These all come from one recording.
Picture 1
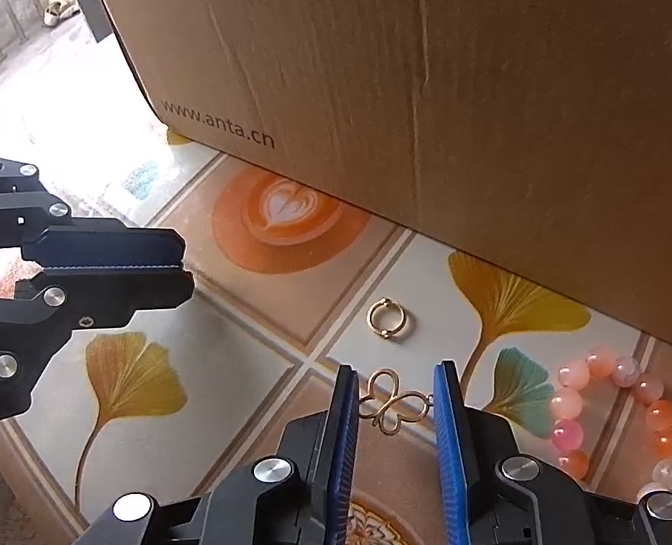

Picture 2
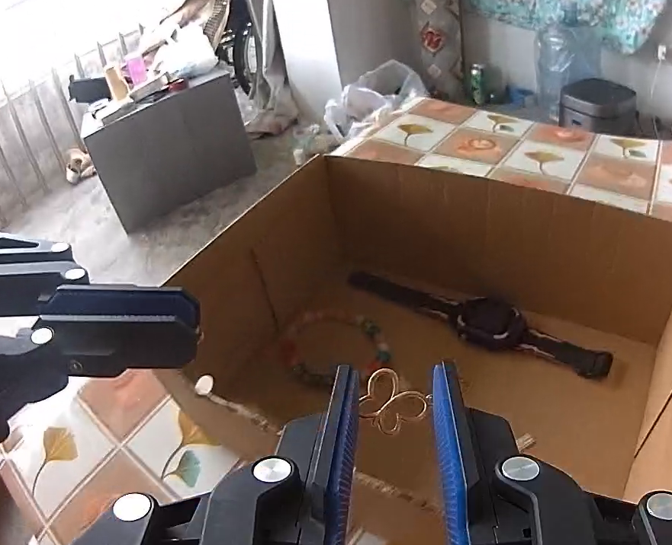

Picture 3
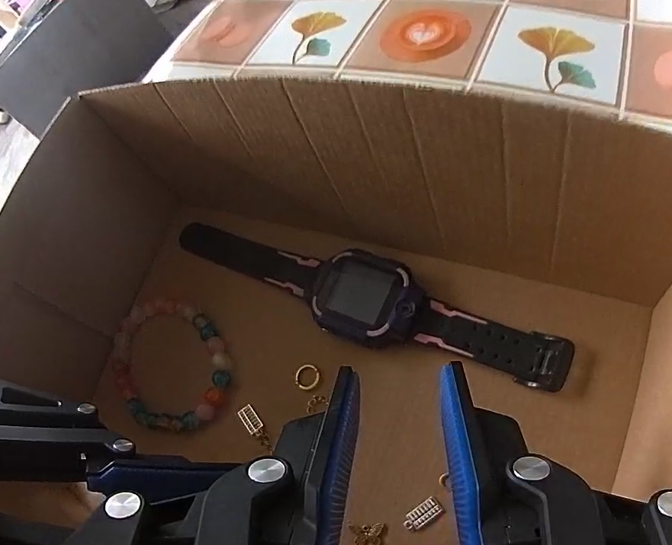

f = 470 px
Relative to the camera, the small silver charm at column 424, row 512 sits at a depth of 0.180 m.
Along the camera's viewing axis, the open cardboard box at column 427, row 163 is 0.161 m out.
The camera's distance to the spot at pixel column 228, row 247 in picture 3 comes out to 0.272 m.
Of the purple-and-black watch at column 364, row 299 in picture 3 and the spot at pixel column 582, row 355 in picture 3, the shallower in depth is the spot at pixel column 582, row 355 in picture 3.
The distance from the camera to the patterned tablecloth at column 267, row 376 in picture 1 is 0.150 m.
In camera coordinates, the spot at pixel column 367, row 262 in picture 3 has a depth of 0.224 m.
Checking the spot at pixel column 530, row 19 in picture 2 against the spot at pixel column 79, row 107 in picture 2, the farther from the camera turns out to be the spot at pixel column 79, row 107 in picture 2.
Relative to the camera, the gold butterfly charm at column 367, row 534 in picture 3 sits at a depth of 0.184 m.
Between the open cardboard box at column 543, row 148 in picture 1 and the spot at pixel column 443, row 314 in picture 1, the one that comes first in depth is the open cardboard box at column 543, row 148 in picture 1.
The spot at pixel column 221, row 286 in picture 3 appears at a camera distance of 0.267 m.
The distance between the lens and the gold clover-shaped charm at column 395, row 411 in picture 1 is 0.137 m.
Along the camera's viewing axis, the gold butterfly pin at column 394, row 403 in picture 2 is 0.318 m out.
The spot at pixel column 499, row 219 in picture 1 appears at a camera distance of 0.135 m.
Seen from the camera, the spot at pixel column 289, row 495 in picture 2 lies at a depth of 0.077 m.
